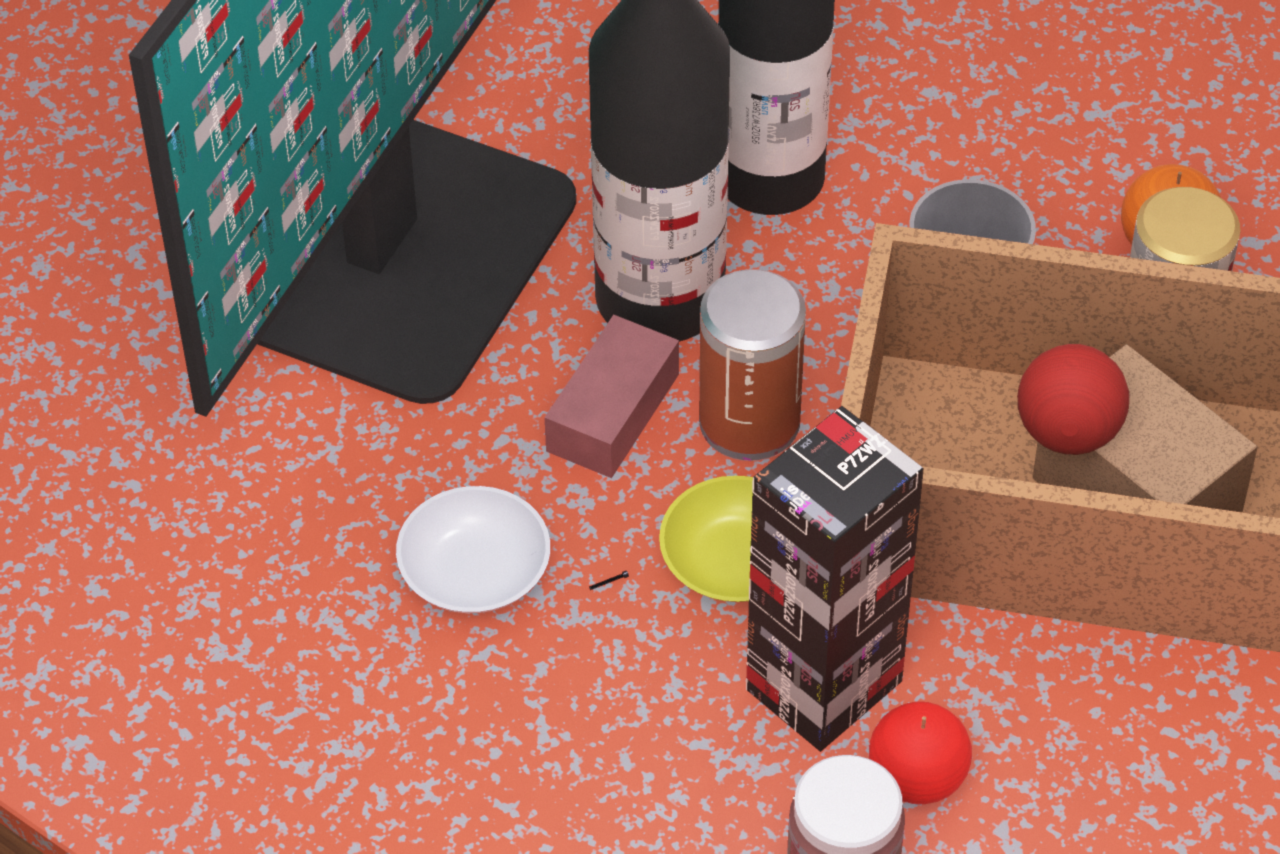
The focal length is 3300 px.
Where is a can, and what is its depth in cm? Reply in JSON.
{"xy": [751, 364], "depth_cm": 205.8}
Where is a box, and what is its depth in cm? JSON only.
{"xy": [831, 576], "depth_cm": 185.9}
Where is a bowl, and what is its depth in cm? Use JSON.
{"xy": [473, 549], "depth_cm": 209.6}
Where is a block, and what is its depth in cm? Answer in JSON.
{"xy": [612, 396], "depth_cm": 213.0}
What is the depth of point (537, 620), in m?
2.067
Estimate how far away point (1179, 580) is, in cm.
201.0
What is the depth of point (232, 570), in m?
2.092
